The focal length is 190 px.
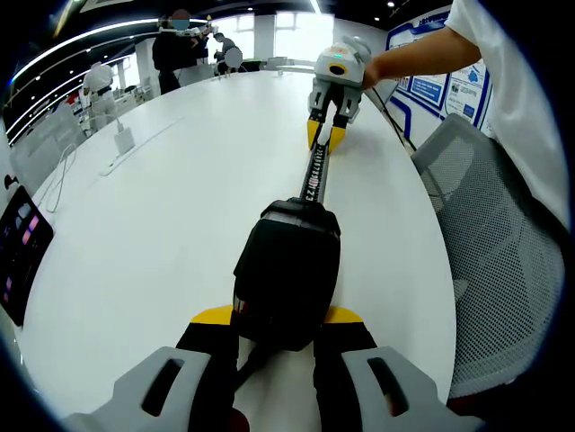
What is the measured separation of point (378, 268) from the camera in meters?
0.162

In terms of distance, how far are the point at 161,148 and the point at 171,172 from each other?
110 millimetres

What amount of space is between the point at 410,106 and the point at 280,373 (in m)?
3.346

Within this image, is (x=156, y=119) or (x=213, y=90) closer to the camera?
(x=156, y=119)

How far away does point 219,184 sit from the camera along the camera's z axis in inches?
9.08

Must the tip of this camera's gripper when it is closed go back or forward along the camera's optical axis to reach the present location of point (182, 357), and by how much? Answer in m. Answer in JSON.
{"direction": "back", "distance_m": 0.064}

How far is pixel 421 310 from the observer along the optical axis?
130 millimetres

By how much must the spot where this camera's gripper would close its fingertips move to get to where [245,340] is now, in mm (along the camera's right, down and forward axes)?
(-30, 30, 1)

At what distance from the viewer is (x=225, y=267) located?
15.8cm

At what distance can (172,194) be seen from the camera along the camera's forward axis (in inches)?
8.45

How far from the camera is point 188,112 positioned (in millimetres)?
454

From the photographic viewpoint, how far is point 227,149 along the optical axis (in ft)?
0.954

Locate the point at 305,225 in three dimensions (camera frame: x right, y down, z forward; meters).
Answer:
(0.009, 0.003, 0.078)

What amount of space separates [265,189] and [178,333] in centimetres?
18.0

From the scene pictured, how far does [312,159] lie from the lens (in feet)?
0.869

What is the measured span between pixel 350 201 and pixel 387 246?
0.236 feet

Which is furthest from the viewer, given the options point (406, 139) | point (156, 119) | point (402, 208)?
point (406, 139)

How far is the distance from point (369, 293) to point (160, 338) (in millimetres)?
182

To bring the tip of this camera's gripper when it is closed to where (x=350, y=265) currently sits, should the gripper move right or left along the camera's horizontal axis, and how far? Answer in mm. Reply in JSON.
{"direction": "right", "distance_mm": 59}

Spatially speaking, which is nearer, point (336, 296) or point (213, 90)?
point (336, 296)

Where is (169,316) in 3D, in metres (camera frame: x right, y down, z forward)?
(-0.093, 0.080, 0.121)

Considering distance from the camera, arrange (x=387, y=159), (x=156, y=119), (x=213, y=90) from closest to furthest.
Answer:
(x=387, y=159)
(x=156, y=119)
(x=213, y=90)

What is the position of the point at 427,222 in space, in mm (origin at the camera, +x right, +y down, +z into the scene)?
(198, 6, 205)

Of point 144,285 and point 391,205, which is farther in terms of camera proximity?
point 391,205

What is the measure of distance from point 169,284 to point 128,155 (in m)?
0.341

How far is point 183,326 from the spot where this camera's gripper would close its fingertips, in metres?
0.086

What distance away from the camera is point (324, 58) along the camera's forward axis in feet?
0.634
